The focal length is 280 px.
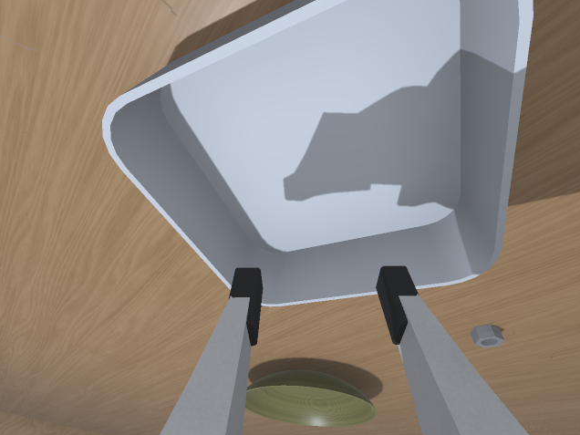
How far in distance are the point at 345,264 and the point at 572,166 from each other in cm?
11.9

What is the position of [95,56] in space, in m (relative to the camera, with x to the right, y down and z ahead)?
(-0.084, -0.069, 0.120)

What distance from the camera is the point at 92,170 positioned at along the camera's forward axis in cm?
16.2

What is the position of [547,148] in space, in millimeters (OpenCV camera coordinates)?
(118, -32, 128)

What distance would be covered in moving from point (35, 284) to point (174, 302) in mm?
133

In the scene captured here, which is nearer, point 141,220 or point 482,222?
point 482,222

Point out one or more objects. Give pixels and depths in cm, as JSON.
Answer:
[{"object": "nut", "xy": [487, 334], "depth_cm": 22.9}, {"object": "tray", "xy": [336, 142], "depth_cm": 13.3}, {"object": "bowl", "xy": [309, 399], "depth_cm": 39.9}]

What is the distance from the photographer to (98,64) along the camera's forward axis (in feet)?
0.400

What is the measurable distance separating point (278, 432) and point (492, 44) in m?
0.744

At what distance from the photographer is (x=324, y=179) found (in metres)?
0.147

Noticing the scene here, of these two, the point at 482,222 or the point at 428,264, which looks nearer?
the point at 482,222

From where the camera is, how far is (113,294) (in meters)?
0.259

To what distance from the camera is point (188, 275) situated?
0.227m

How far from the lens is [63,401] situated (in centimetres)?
60.1

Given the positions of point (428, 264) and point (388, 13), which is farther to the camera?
point (428, 264)

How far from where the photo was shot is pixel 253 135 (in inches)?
5.29

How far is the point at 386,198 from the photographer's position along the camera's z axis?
0.499 ft
